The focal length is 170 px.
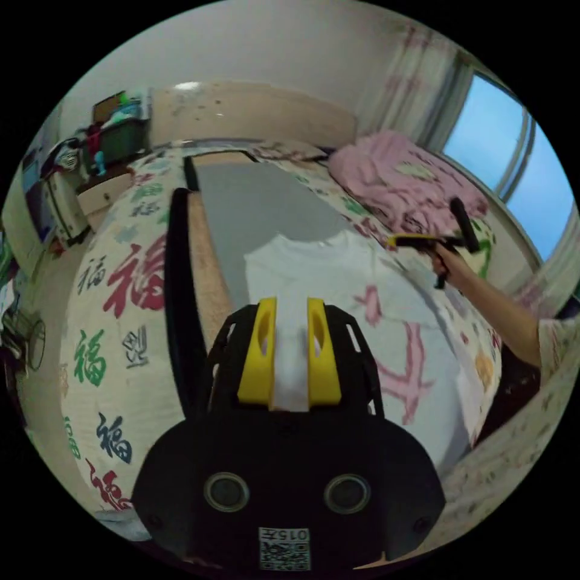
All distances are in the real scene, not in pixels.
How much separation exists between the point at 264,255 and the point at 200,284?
0.598 ft

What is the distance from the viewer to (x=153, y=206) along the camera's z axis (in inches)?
19.51

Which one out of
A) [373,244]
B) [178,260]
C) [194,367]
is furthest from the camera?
[373,244]

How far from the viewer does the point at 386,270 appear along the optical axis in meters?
0.541

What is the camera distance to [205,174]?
0.720m

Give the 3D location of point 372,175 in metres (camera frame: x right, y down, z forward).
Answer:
(0.509, -0.756, 0.839)

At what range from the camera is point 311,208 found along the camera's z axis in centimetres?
67.7

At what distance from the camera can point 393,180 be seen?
771mm

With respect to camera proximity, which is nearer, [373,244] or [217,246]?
[217,246]

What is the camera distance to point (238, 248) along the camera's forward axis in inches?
17.47

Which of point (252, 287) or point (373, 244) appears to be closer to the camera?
point (252, 287)

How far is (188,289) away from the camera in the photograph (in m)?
0.332

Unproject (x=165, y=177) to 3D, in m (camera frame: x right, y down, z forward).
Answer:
(-0.722, -0.675, 0.659)

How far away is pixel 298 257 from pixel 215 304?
25.7 centimetres

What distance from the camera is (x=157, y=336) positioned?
258 mm

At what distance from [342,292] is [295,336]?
0.184 metres

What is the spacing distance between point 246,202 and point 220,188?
0.615 feet

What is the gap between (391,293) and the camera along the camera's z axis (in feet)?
1.566

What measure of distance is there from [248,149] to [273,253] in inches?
51.81

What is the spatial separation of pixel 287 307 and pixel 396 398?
0.323m

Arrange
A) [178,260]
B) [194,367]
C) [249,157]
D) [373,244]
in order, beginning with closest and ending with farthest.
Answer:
[194,367], [178,260], [373,244], [249,157]

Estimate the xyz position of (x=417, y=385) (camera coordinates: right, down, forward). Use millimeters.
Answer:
(313, 223, 317)
